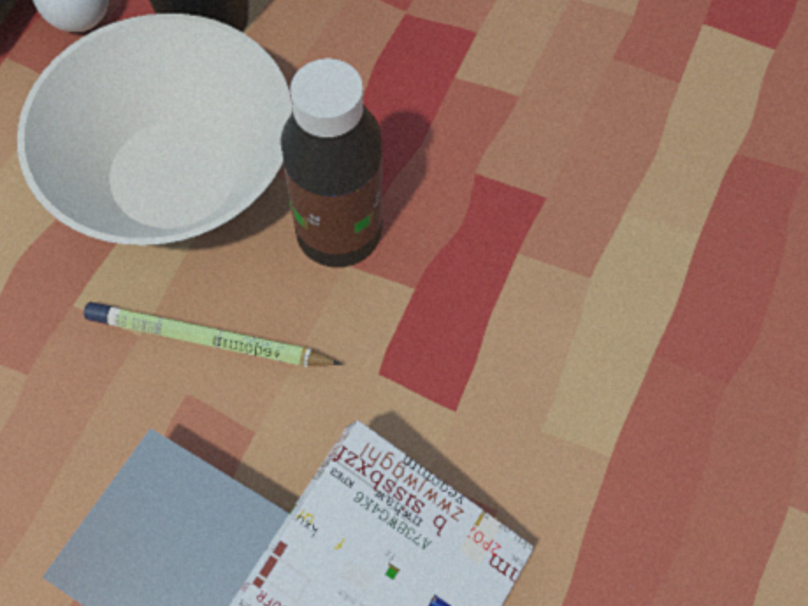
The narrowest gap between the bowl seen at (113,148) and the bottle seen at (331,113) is 0.005 meters.
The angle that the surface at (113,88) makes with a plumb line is 37 deg.
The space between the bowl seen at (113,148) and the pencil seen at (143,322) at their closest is 0.036 meters.
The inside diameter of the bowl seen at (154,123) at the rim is 0.132 meters.
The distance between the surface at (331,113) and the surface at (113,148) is 0.178 meters.
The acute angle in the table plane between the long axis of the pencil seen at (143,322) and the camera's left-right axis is 12 deg.
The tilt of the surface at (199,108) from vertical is 38 deg.
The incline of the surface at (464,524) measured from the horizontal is 21 deg.
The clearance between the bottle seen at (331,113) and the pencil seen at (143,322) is 0.049 meters.
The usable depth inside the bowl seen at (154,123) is 0.043 meters.
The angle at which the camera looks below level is 64 deg.
